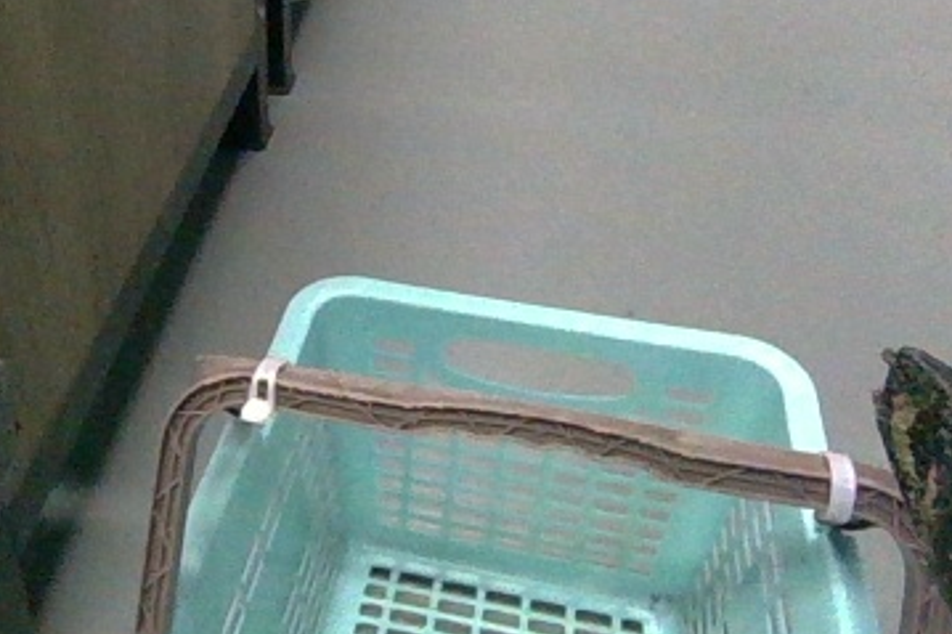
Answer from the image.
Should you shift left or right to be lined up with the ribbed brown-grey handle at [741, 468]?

From what I can see, right.

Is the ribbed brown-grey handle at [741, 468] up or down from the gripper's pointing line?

Move down.

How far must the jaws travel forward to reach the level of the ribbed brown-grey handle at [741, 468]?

Approximately 18.3 cm.

